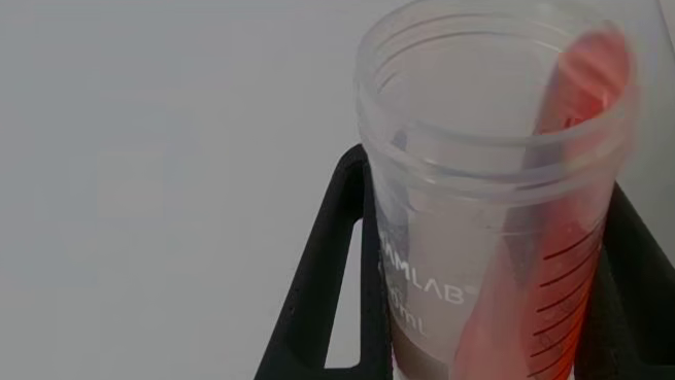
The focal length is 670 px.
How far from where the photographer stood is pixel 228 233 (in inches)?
12.67

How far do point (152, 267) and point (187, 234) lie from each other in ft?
0.069

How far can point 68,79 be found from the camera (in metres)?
0.341

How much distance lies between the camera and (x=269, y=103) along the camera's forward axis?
1.134 ft

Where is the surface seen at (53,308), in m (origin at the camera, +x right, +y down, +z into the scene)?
(-0.123, 0.052, 0.308)

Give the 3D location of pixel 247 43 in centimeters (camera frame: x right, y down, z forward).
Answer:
(-4.5, -7.7, 35.6)

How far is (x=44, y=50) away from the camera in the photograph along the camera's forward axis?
1.132 ft

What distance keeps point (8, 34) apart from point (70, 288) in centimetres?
13.2

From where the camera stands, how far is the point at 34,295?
309mm

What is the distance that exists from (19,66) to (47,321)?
0.126 m

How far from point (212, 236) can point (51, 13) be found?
14.2 centimetres

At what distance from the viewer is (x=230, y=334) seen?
307mm

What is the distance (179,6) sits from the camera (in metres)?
0.358

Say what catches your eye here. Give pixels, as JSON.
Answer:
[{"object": "tube", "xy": [493, 234]}]

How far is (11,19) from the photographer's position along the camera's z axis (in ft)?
1.146
